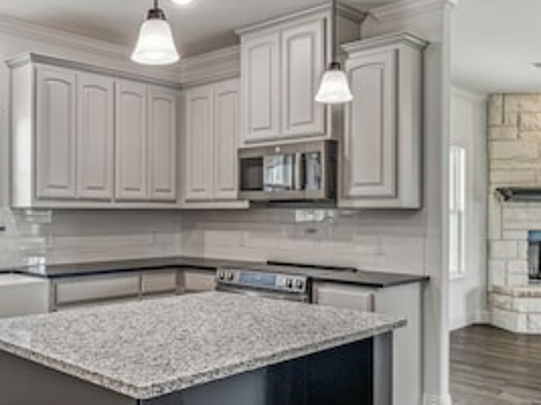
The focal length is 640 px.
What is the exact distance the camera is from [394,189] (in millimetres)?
4244

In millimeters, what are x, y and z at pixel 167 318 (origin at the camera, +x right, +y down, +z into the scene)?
(-389, 433, 2362)

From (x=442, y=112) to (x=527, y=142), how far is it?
4.05 metres

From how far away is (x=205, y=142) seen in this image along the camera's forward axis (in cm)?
520

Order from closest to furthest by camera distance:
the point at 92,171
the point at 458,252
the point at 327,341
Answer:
the point at 327,341, the point at 92,171, the point at 458,252

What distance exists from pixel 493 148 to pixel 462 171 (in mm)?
599

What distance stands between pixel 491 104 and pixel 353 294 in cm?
478

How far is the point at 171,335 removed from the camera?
82.3 inches

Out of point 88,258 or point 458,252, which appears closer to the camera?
point 88,258

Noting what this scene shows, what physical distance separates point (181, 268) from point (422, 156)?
186 cm

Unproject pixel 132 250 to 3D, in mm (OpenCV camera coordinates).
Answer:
(-1166, 400, 5295)

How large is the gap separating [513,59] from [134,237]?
12.2 ft

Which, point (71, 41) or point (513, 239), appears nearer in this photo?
point (71, 41)

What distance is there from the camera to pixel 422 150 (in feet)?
14.3

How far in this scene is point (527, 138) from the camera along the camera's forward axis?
797cm

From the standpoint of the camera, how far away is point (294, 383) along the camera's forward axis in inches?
104

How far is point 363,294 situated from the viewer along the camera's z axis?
12.8 ft

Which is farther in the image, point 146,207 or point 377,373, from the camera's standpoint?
point 146,207

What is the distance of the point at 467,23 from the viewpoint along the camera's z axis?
5090 millimetres

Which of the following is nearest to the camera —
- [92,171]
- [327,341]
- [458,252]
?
[327,341]

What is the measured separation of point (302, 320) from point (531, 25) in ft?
12.2

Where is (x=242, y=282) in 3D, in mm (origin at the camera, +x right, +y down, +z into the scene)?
(-216, 555, 4506)

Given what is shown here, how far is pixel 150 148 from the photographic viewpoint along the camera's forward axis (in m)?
5.06
